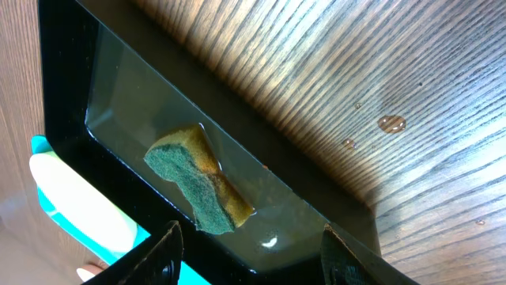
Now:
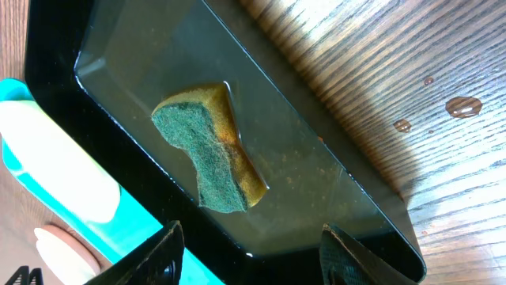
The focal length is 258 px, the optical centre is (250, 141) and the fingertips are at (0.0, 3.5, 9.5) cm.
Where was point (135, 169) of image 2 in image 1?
[142, 202]
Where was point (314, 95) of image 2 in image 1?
[271, 127]
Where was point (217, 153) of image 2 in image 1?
[202, 183]
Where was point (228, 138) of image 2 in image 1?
[209, 169]
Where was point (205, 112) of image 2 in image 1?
[185, 150]
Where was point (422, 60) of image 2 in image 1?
[348, 89]
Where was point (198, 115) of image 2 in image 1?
[179, 154]
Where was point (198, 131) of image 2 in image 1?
[181, 167]
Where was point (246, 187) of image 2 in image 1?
[232, 209]
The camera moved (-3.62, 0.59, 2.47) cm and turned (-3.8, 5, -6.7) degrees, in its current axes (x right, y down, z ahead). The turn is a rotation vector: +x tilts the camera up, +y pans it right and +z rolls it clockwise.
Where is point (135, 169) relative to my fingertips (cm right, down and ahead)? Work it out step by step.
In image 1: (142, 202)
Lens distortion: small
Without the rotation = (142, 202) rotated by (3.8, -5, 6.7) degrees = (110, 172)
Parallax in x = 110 − 135 = -25 px
Pixels from centre = 110 − 250 = -140 px
Depth = (focal length × move right − pixels from centre × move ahead) ÷ parallax = (258 × (-3.62) − (-140) × 2.47) ÷ (-25) = (-933.96 − (-345.8)) ÷ (-25) = -588.16 ÷ (-25) = 23.5 cm
Right of the camera = (x − centre x) × depth ÷ focal length = (135 − 250) × 23.5 ÷ 258 = -10.5 cm
Down from the camera = (y − centre y) × depth ÷ focal length = (169 − 141) × 23.5 ÷ 258 = 2.6 cm
Offset = (right, down, depth) − fingertips = (-10.5, 2.6, 23.5) − (0.0, 3.5, 9.5) = (-10.5, -0.9, 14.0) cm
Would the fingertips close on that exact spot? no
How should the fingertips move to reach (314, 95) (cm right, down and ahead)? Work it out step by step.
In image 1: (271, 127)
Lens distortion: small
Without the rotation = (271, 127) rotated by (3.8, -5, 6.7) degrees = (251, 111)
Parallax in x = 251 − 314 = -63 px
Pixels from centre = 251 − 250 = 1 px
Depth = (focal length × move right − pixels from centre × move ahead) ÷ parallax = (258 × (-3.62) − 1 × 2.47) ÷ (-63) = (-933.96 − 2.47) ÷ (-63) = -936.43 ÷ (-63) = 14.9 cm
Right of the camera = (x − centre x) × depth ÷ focal length = (314 − 250) × 14.9 ÷ 258 = 3.7 cm
Down from the camera = (y − centre y) × depth ÷ focal length = (95 − 141) × 14.9 ÷ 258 = -2.7 cm
Offset = (right, down, depth) − fingertips = (3.7, -2.7, 14.9) − (0.0, 3.5, 9.5) = (3.7, -6.2, 5.4) cm
Would the fingertips close on that exact spot? no
